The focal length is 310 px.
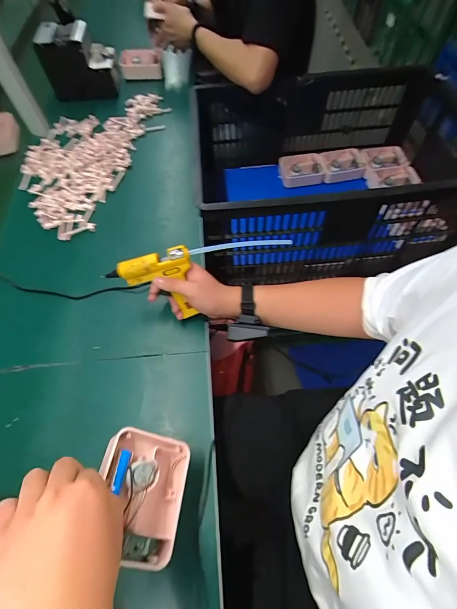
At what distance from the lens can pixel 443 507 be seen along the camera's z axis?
21.5 cm

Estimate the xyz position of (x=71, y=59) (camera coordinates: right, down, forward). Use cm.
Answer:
(-42.5, -66.2, 83.3)

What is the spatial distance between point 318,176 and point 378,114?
0.253 metres

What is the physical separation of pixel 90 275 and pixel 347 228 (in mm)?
590

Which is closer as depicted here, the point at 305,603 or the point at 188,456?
the point at 188,456

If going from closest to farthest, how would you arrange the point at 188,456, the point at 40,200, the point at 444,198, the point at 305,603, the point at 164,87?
the point at 188,456
the point at 305,603
the point at 444,198
the point at 40,200
the point at 164,87

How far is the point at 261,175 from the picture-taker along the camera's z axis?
3.332 feet

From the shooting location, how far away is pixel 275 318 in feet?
1.724

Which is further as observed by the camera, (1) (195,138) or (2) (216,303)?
(1) (195,138)

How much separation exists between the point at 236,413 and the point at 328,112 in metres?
0.901

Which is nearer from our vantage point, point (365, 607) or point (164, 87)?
point (365, 607)

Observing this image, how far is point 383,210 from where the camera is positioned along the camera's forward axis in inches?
26.46

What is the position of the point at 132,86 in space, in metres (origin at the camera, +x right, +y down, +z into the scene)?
(-0.307, -0.696, 0.983)

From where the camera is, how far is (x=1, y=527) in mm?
250

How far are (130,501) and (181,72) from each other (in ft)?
4.120

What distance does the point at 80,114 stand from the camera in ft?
2.900

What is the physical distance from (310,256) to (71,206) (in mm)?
576

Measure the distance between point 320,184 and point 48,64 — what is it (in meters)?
0.846

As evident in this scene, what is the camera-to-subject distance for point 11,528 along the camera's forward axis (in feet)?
0.805

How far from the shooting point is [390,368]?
0.341m

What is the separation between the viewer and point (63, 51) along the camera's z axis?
2.701 feet

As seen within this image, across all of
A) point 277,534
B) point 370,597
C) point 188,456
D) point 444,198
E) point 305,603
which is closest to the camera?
point 370,597

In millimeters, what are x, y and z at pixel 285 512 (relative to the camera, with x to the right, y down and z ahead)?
(97, 357, 528)
